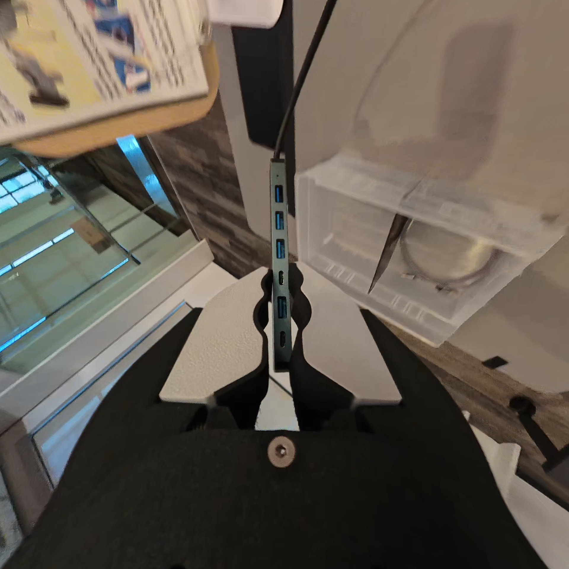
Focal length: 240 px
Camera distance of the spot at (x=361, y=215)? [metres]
About 0.431 metres

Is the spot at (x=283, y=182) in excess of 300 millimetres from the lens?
No

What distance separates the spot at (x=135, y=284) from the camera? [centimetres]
About 314.5 centimetres

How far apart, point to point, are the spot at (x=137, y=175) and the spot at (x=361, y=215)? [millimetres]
About 3995 millimetres

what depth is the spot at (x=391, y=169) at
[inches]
About 13.6 inches

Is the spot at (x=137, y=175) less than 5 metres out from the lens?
Yes

